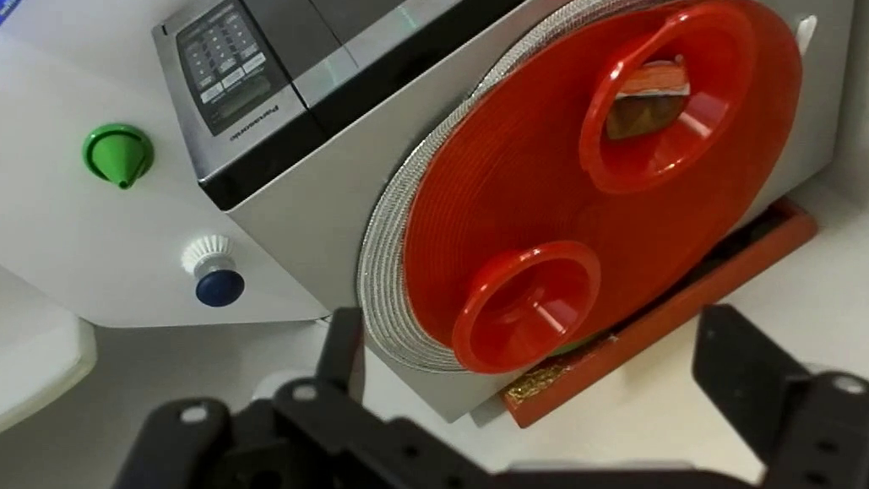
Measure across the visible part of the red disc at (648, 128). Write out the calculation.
True size ≈ 39.7 cm
Opposite edges: (421, 325), (778, 17)
Size in pixels = √((778 - 421)² + (325 - 17)²) = 472 px
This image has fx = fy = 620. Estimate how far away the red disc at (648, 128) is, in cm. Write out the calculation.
Distance = focal length × true size / size in pixels = 620 × 39.7 / 472 = 52.1 cm
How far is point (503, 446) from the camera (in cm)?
76.2
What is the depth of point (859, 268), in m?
0.729
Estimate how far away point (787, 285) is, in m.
0.749
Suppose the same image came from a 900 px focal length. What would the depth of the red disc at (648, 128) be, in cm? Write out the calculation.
Distance = focal length × true size / size in pixels = 900 × 39.7 / 472 = 75.7 cm
